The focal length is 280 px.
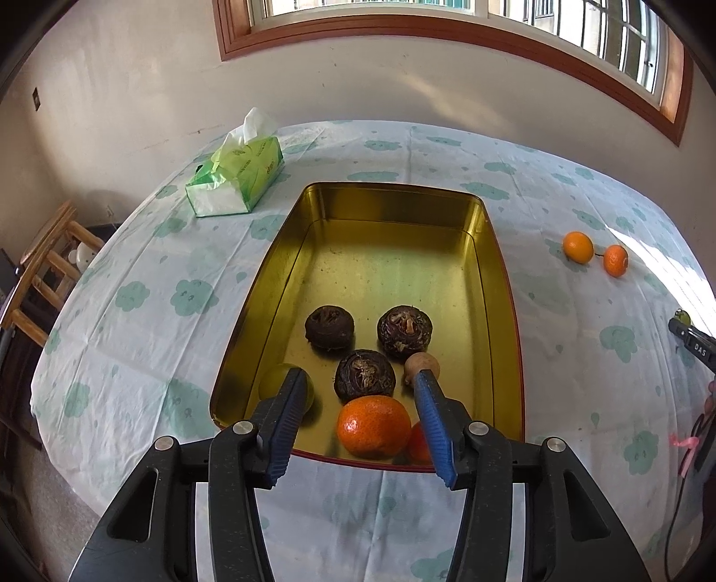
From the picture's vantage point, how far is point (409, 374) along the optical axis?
0.171 meters

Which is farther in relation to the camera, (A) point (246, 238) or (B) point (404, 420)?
(A) point (246, 238)

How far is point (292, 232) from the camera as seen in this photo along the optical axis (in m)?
0.235

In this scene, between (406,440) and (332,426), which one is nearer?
(406,440)

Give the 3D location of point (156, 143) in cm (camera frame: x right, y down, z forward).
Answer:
(-86.9, -68.7, 79.1)

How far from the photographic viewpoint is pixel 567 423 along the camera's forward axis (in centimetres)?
15.3

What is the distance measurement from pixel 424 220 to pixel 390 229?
0.037m

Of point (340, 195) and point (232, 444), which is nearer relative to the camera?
point (232, 444)

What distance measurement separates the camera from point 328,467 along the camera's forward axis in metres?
0.155

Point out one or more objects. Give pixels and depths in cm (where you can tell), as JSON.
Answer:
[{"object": "small tan fruit", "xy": [423, 365]}, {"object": "green tissue pack", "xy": [237, 179], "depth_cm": 28.1}, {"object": "orange tangerine", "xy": [374, 428], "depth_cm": 13.3}, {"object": "gold-lined tin", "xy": [394, 202], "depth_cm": 26.0}, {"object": "yellow-green fruit", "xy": [274, 378], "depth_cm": 16.0}]

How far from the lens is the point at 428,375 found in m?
0.107

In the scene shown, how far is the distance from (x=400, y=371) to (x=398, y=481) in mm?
78

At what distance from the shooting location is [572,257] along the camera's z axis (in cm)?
24.5

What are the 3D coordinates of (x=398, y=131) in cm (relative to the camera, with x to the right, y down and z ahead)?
(7.7, -33.1, 45.4)

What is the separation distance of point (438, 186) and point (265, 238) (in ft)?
0.758

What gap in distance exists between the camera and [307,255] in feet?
0.855

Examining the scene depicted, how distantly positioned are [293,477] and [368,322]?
0.424 ft

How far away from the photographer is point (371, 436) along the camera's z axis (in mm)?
132
